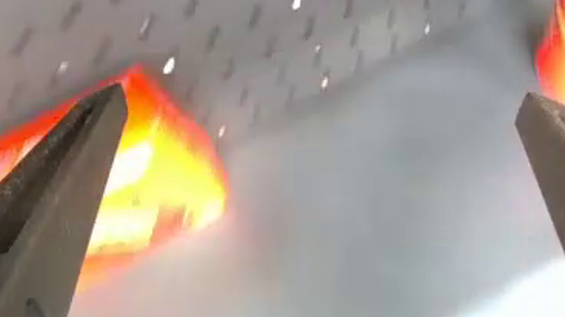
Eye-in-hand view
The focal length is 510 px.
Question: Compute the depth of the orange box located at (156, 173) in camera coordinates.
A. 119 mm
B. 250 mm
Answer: B

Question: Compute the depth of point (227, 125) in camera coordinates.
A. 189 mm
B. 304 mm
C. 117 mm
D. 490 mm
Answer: B

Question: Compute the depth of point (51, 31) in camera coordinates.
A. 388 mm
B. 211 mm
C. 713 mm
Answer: B

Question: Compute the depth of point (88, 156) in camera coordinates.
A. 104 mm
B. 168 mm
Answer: A

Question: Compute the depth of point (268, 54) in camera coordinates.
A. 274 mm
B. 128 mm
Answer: A

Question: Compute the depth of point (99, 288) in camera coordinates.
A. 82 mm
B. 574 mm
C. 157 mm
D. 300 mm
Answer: D

